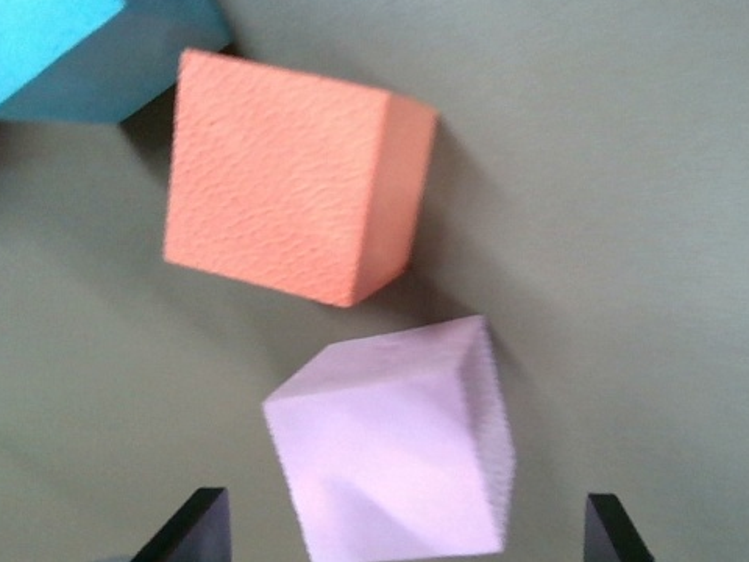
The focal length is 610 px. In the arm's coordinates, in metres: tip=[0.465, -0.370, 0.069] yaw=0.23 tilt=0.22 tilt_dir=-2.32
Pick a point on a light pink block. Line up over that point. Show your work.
Light pink block: at (397, 461)
Spot straight below the gripper: (420, 496)
Error right in the picture ~ -0.007 m
Error up in the picture ~ 0.011 m
Picture right, in the arm's axes = (cos(yaw), sin(yaw)) = (cos(0.23), sin(0.23)) = (0.974, 0.228)
Picture up, in the arm's axes = (-sin(yaw), cos(yaw)) = (-0.228, 0.974)
Move = error right * picture right + error up * picture up = -0.007 * (0.974, 0.228) + 0.011 * (-0.228, 0.974) = (-0.009, 0.009) m
Goal = tip + move = (0.465, -0.370) + (-0.009, 0.009) = (0.456, -0.361) m
Distance to move = sqrt((-0.009)**2 + 0.009**2) = 0.013 m
Lined up already (within 0.02 m)? 0.013 < 0.02, so yes
